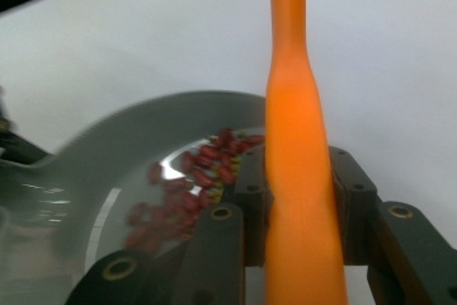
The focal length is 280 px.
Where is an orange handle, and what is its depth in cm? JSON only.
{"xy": [304, 247], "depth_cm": 7.6}
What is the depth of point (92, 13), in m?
0.312
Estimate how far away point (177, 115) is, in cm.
18.5
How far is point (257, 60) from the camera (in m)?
0.244
